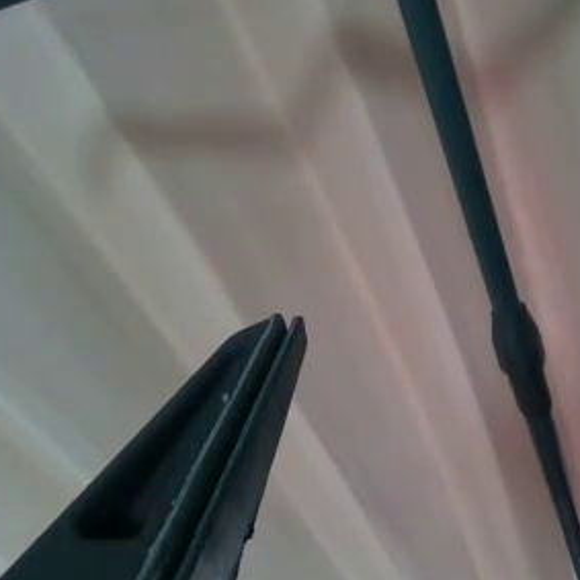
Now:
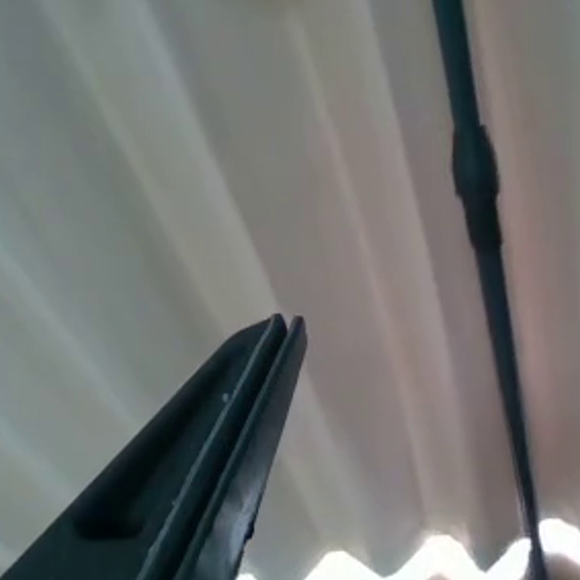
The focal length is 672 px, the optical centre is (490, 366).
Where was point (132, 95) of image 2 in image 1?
[154, 281]
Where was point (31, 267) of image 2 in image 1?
[72, 447]
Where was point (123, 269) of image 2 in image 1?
hidden
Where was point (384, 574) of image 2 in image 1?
out of view
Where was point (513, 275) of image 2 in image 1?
[557, 385]
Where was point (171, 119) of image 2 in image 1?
[196, 300]
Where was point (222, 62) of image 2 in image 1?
[242, 240]
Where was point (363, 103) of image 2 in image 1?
[390, 256]
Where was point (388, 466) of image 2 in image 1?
[445, 570]
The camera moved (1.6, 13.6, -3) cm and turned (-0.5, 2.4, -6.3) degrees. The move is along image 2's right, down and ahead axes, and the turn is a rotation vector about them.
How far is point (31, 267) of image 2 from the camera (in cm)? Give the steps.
In image 1: (72, 447)
Lens distortion: small
With the camera's turn undone = (72, 447) rotated by (0.5, -2.4, 6.3) degrees = (26, 394)
Parallax in y = 394 - 267 = 127 px
Pixels from centre = 394 - 366 = 28 px
Depth = (focal length · move down - pixels from centre · move ahead) / parallax = (672 · 13.6 - 28 · (-3)) / 127 = (9139.2 - (-84)) / 127 = 9223.2 / 127 = 72.6 cm
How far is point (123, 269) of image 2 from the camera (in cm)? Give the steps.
In image 1: hidden, so can't triangulate
Estimated depth ≈ 76.1 cm
